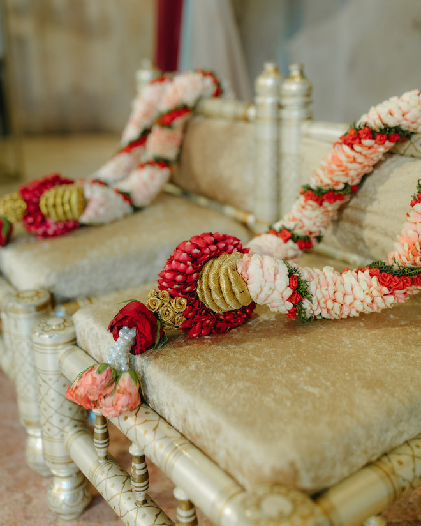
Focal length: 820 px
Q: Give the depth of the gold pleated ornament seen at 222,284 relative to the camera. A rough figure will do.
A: Around 4ft.
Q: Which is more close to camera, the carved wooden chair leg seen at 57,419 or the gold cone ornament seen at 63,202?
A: The carved wooden chair leg.
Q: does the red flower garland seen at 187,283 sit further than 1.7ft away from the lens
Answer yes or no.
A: Yes.
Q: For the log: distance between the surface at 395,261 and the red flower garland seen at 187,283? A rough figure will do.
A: Around 1ft.
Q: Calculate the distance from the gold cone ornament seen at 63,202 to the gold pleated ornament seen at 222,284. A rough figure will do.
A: Around 2ft.
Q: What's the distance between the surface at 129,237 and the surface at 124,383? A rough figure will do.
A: Around 2ft.
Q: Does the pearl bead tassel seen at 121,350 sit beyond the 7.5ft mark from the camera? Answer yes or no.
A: No.
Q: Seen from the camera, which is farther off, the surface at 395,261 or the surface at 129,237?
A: The surface at 129,237.
